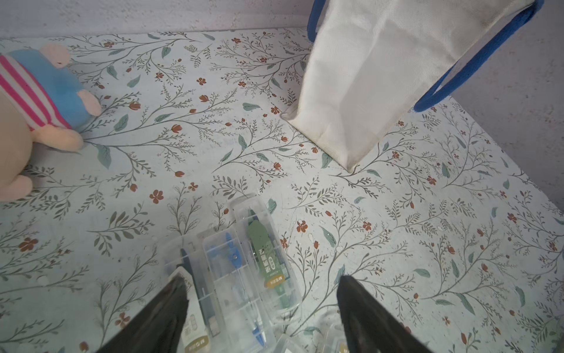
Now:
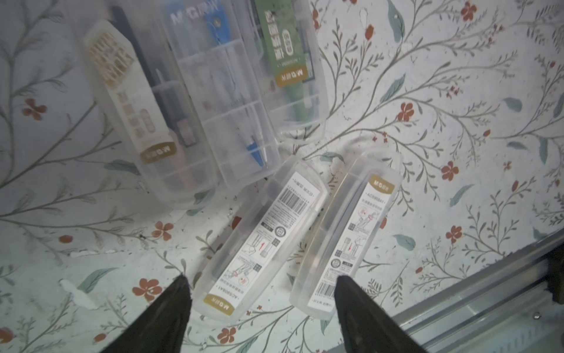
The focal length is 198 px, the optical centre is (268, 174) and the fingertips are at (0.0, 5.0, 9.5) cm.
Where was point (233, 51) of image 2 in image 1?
[243, 271]
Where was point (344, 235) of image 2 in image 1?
out of view
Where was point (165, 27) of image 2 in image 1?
[207, 259]
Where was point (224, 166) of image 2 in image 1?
[237, 349]
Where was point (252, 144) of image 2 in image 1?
[255, 329]
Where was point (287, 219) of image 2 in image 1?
out of view
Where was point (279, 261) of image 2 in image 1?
out of view
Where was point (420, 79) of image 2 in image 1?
[355, 266]
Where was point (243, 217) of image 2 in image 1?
out of view
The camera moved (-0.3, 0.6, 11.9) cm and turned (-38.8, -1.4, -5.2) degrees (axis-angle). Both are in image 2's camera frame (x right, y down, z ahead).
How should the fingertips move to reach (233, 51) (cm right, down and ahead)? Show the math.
In image 1: (243, 271)
Lens distortion: small, but non-square pixels can throw off triangulation
Depth by eye: about 11.9 cm
Right of the camera: about -2.1 cm
Down from the camera: about -6.9 cm
Offset = (right, down, depth) - fingertips = (-2.1, -6.9, 11.9) - (0.0, 5.0, 9.5) = (-2.1, -11.9, 2.4) cm
Between the fingers? no
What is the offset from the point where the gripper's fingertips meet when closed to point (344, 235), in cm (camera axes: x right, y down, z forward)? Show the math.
In image 1: out of view, so can't triangulate
Depth by eye: about 15.1 cm
Right of the camera: about 5.8 cm
Down from the camera: about 4.4 cm
Offset = (right, down, depth) - fingertips = (5.8, 4.4, 15.1) - (0.0, 5.0, 9.5) = (5.8, -0.6, 5.6) cm
Between the fingers? no
